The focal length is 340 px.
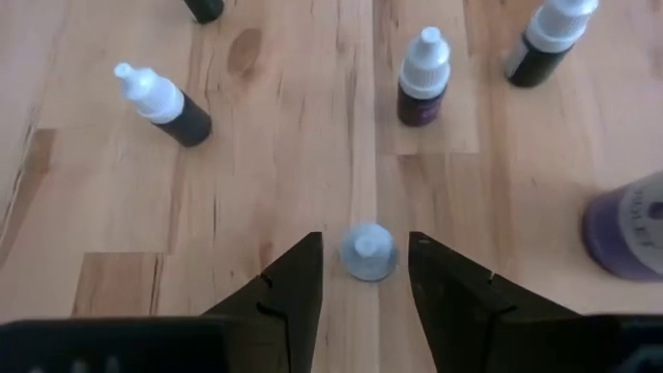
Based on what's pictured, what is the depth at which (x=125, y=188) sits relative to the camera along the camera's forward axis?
155 mm

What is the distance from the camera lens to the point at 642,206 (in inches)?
3.86

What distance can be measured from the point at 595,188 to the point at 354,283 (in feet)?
0.334

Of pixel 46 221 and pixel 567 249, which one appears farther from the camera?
pixel 46 221

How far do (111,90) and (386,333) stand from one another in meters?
0.178

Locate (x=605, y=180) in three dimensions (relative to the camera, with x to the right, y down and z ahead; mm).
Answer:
(107, -3, 131)

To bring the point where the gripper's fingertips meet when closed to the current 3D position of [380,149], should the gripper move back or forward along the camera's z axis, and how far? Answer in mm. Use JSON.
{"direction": "forward", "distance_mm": 37}

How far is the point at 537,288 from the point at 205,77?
174 mm

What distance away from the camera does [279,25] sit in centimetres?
17.2

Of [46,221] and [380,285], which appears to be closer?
[380,285]

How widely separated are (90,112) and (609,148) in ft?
0.789

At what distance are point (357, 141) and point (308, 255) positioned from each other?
7.5 cm

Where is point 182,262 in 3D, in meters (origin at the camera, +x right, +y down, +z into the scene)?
(-0.064, 0.032, 0.142)

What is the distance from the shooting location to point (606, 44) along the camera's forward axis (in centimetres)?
14.7

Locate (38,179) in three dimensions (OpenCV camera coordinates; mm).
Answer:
(-145, -4, 162)

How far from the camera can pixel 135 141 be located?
0.532ft

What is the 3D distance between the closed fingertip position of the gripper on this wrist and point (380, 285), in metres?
0.030

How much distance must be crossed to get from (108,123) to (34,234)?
0.061 metres

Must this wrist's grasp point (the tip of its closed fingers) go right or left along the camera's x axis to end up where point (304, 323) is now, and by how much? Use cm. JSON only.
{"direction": "left", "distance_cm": 1.7}

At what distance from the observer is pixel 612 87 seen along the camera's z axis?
14.1 cm

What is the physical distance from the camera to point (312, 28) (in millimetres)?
169

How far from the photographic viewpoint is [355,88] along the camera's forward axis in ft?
0.512

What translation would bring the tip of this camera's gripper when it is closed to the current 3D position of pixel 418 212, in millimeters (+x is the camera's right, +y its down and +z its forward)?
(24, -8, 27)

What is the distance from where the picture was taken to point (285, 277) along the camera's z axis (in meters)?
0.073

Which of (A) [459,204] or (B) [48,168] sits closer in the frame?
(A) [459,204]
